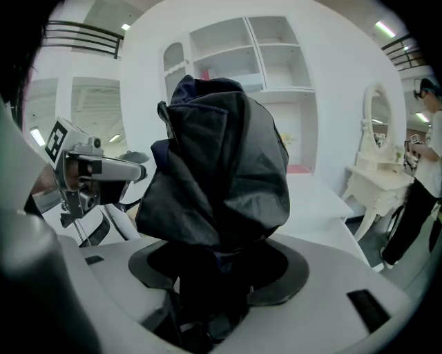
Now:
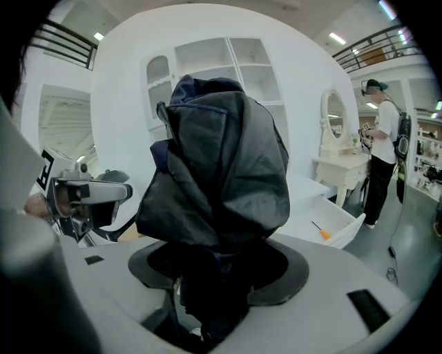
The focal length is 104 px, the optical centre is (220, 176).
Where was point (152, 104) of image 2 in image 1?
[167, 92]
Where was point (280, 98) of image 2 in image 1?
[310, 84]
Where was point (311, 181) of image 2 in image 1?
[335, 196]
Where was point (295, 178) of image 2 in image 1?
[319, 186]
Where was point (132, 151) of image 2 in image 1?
[154, 135]
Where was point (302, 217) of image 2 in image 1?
[307, 239]
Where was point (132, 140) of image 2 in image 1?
[155, 125]
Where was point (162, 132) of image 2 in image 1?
hidden
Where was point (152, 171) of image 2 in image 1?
hidden
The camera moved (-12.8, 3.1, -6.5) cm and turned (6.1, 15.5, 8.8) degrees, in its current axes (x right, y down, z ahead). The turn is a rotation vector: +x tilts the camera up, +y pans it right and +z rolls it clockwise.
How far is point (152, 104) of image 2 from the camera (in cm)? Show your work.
Same point in image 1: (167, 92)
Lens distortion: too large to triangulate
Estimated depth ≈ 56.4 cm
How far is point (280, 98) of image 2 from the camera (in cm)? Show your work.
Same point in image 1: (310, 84)
Lens distortion: too large to triangulate
Estimated depth ≈ 58.1 cm
